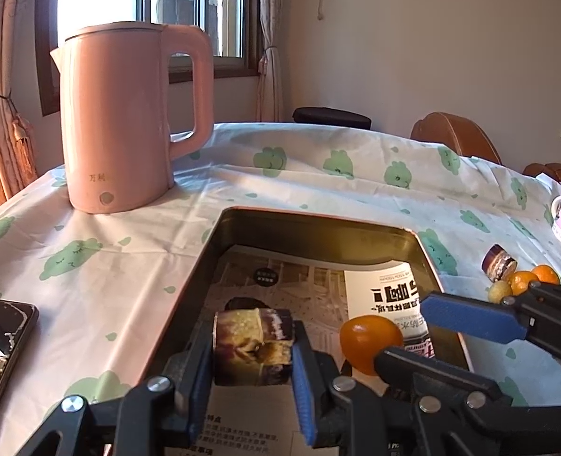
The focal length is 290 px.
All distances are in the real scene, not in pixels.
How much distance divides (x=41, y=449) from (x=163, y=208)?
285 mm

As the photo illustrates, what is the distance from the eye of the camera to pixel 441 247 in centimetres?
27.5

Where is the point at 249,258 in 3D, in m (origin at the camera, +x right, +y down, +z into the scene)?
(-0.025, 0.024, 0.226)

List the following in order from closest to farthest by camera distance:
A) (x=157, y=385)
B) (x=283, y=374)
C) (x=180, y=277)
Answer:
(x=157, y=385), (x=283, y=374), (x=180, y=277)

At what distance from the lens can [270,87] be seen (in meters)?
2.137

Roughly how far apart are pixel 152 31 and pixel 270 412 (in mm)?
348

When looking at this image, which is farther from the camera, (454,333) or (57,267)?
(57,267)

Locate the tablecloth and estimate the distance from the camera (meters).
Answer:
[109, 264], 0.212 meters

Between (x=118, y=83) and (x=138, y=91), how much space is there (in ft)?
0.081

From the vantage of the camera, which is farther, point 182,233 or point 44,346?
point 182,233

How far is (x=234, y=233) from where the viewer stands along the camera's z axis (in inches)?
8.88

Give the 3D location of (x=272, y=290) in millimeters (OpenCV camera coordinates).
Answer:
(-5, 45, 204)

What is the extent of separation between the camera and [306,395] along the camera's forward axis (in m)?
0.073

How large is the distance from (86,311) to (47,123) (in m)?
0.927

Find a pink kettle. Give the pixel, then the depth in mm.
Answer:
(131, 117), 260 mm

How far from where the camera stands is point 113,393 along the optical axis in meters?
0.119

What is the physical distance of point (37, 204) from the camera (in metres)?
0.251

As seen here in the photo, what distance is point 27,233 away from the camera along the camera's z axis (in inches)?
8.64

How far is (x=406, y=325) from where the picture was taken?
17.6cm
